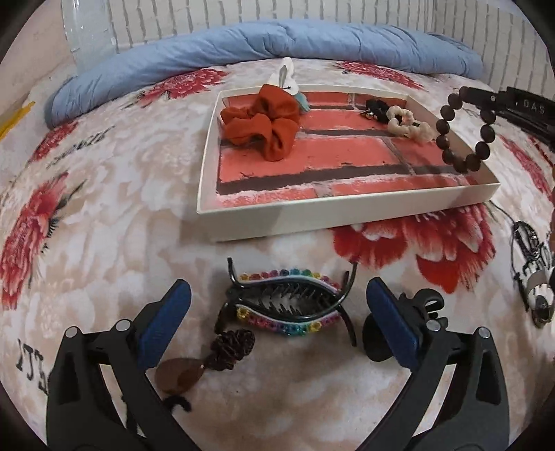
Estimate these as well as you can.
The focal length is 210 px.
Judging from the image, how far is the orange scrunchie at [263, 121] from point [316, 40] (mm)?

600 mm

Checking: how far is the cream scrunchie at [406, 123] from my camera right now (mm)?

245 mm

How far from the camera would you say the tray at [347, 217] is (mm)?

148 mm

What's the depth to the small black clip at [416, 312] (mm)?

71 mm

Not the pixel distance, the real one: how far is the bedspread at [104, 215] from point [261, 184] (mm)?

171 mm

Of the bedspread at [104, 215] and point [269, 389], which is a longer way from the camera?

the bedspread at [104, 215]

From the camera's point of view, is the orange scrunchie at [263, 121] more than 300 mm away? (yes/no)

no

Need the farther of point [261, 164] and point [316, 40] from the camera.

point [316, 40]

